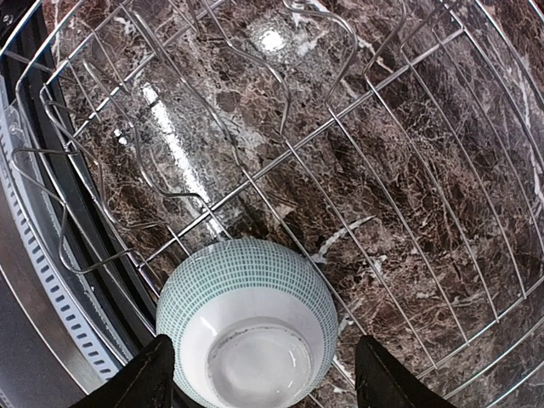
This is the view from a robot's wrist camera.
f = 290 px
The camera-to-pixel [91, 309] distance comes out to 0.227 m.
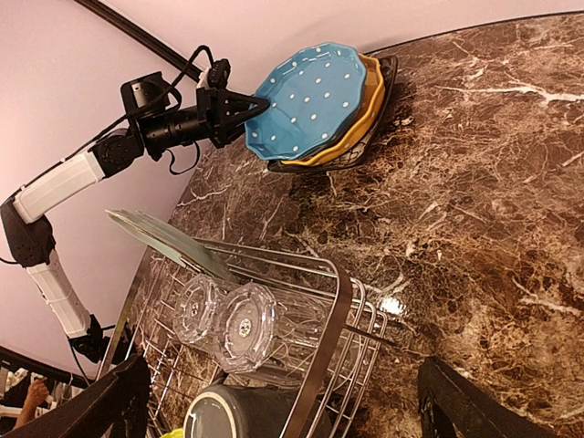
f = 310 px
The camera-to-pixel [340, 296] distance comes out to 0.164 m.
